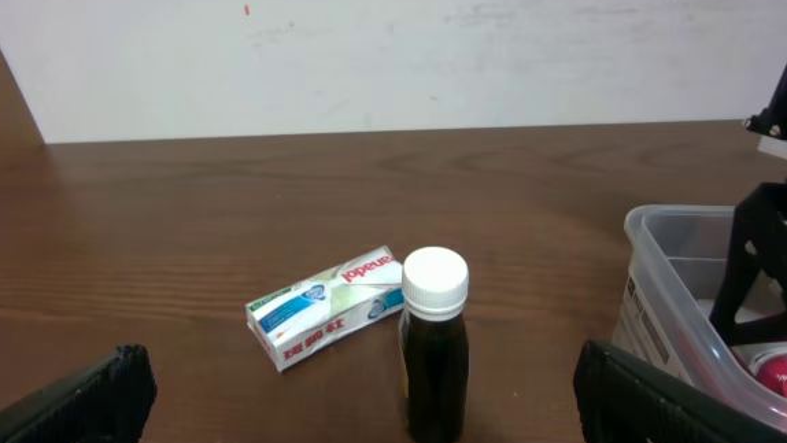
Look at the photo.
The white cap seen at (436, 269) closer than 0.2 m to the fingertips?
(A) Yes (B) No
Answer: A
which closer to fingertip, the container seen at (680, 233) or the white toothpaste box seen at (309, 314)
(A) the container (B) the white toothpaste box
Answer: B
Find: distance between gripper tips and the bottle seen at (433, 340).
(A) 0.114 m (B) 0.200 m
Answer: A
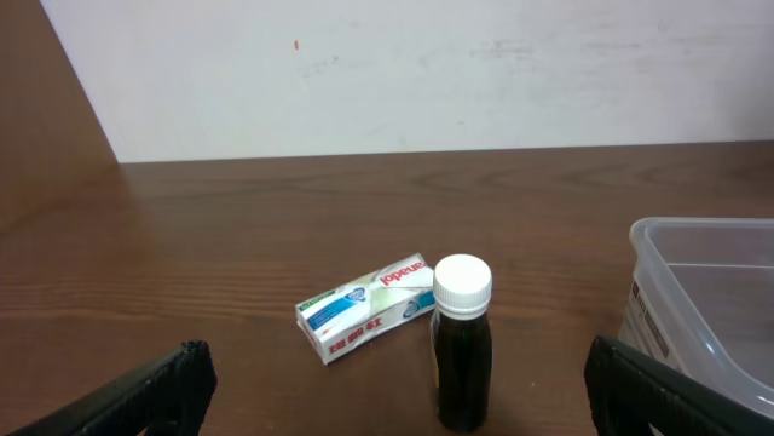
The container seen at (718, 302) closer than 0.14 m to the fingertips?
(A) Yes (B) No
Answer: B
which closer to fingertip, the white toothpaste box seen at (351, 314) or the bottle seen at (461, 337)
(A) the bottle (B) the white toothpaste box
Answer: A
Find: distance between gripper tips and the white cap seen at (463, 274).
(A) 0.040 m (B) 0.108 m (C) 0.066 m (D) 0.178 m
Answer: B
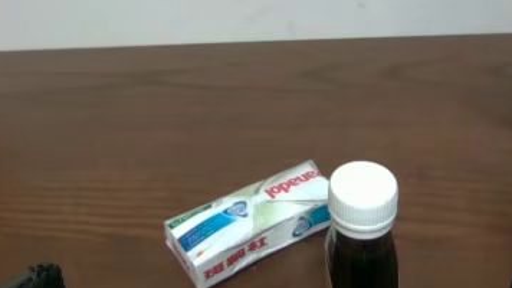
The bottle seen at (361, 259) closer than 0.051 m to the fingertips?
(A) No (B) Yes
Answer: A
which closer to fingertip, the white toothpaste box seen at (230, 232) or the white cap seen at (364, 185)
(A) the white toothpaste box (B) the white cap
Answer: B
